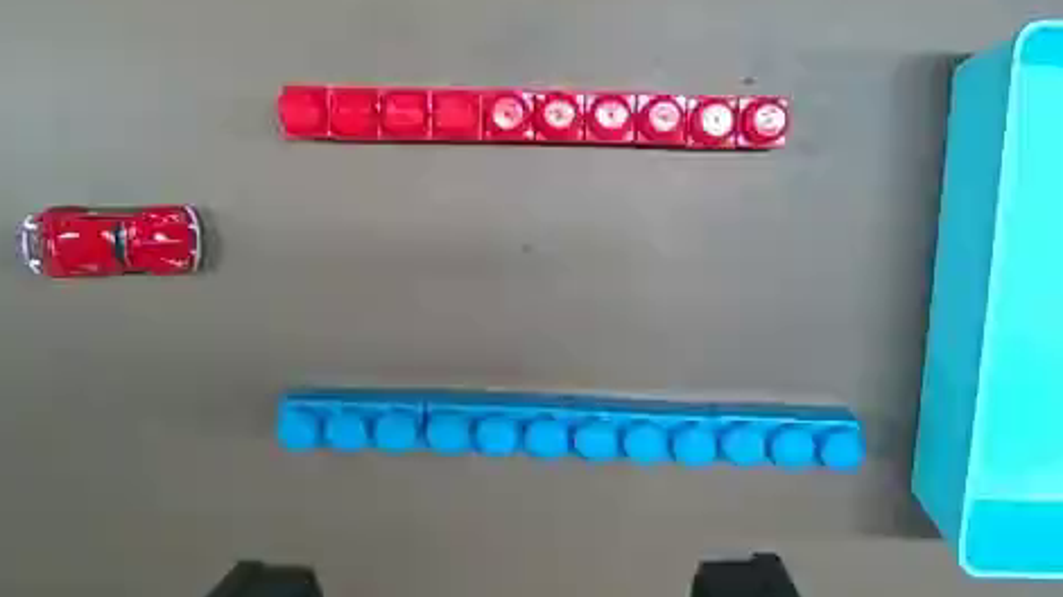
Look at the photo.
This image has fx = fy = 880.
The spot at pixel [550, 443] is 0.052 metres above the tabletop.
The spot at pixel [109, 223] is 0.033 metres above the tabletop.
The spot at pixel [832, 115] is 0.000 metres above the tabletop.
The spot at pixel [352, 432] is 0.053 metres above the tabletop.
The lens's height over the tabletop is 0.582 metres.
